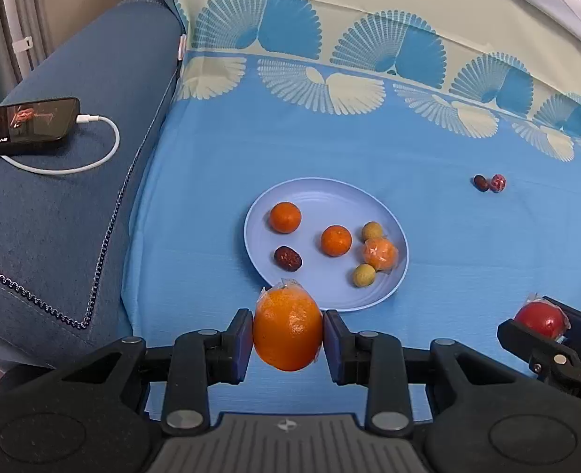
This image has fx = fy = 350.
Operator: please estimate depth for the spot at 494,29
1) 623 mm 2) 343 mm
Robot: 1
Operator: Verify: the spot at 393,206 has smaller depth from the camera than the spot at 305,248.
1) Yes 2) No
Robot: 2
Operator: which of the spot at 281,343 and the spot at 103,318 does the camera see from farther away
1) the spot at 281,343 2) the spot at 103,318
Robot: 2
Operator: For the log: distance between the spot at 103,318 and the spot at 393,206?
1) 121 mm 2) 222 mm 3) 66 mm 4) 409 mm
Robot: 4
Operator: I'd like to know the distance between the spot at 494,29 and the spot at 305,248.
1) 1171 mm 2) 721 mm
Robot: 2
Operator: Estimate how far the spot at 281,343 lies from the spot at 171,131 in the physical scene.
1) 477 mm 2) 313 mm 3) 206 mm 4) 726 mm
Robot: 1
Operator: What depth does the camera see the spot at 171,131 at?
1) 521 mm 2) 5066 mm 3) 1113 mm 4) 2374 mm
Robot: 1
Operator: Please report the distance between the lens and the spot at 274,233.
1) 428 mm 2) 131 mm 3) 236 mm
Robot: 1
